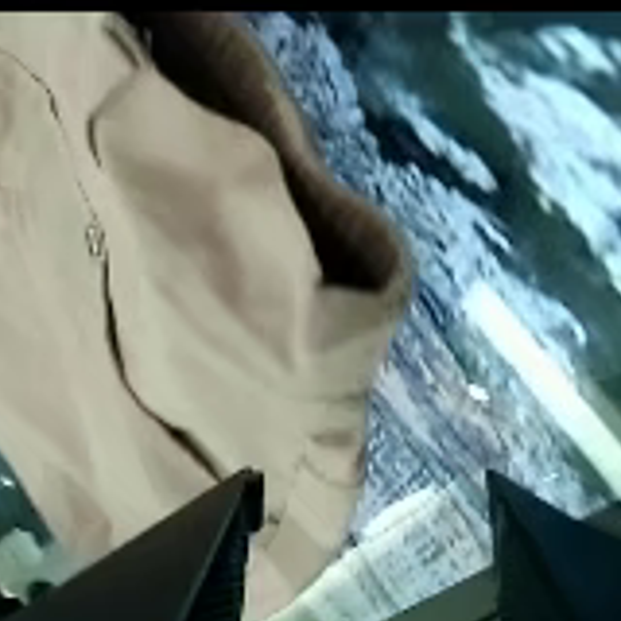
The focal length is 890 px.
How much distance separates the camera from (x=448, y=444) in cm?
28.7

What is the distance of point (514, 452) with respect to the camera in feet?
0.873

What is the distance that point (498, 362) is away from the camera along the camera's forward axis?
10.11 inches

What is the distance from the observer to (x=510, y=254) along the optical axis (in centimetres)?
23.8

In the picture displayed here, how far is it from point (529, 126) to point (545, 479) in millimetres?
103

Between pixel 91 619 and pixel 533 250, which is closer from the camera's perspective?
pixel 91 619

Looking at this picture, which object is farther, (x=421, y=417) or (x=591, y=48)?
(x=421, y=417)

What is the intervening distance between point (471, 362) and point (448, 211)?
4.7cm

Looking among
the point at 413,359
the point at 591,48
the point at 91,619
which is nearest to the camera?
the point at 91,619

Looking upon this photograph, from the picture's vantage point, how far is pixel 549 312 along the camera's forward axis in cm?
23.6

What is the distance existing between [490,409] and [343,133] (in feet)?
0.302

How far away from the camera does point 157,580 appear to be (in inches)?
4.54

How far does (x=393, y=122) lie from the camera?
24.9 centimetres

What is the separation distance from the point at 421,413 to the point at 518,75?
0.384 ft

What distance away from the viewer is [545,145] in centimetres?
21.7

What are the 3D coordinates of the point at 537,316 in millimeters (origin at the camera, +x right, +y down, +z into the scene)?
(60, 2, 239)

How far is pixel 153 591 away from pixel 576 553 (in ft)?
0.196

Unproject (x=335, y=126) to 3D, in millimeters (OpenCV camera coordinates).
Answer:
(7, -54, 266)

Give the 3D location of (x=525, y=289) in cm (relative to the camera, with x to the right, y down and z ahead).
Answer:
(5.6, -0.5, 23.8)

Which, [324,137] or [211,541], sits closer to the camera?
[211,541]

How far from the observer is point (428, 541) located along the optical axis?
31.7 cm

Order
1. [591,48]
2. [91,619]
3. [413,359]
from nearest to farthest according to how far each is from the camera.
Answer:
[91,619], [591,48], [413,359]

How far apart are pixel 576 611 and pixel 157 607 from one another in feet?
0.181
